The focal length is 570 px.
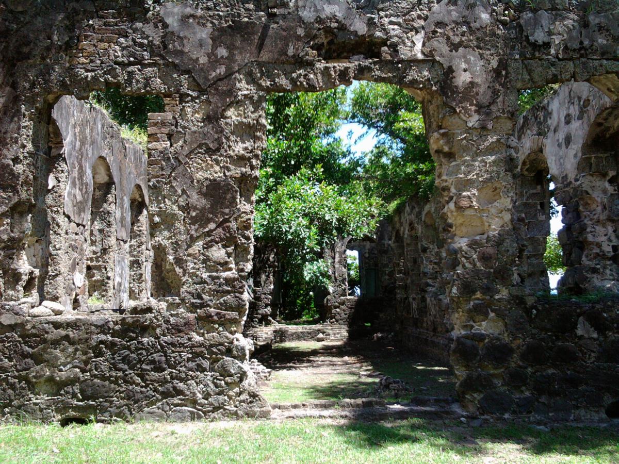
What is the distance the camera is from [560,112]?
384 inches

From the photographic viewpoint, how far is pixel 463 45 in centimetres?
605

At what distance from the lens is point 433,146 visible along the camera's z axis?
6160mm

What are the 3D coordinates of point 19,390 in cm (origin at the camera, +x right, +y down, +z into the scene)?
(-269, 147, 526)

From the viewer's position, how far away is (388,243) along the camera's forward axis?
1814 cm

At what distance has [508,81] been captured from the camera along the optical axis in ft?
20.0

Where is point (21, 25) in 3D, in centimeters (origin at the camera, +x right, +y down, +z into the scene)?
(-291, -209, 572)

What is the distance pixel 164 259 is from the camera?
18.6ft

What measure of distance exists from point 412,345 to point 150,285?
19.9ft

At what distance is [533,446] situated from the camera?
4.71 metres

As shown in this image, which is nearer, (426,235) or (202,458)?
(202,458)

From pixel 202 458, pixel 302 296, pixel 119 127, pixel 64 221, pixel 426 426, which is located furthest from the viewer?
pixel 302 296

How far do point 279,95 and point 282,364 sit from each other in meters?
6.29

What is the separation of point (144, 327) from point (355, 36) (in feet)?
12.0

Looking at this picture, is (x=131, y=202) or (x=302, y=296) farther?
(x=302, y=296)

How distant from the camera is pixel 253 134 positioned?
5852mm

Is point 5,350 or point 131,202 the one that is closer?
point 5,350

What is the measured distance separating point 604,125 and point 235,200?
6.10 m

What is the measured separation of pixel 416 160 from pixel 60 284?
6508mm

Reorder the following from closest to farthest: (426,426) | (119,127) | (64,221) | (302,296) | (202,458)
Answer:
1. (202,458)
2. (426,426)
3. (64,221)
4. (119,127)
5. (302,296)

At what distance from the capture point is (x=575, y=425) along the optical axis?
527 centimetres

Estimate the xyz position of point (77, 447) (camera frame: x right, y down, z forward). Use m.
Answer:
(-1.84, 1.71, 4.50)

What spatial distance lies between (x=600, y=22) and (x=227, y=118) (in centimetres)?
419
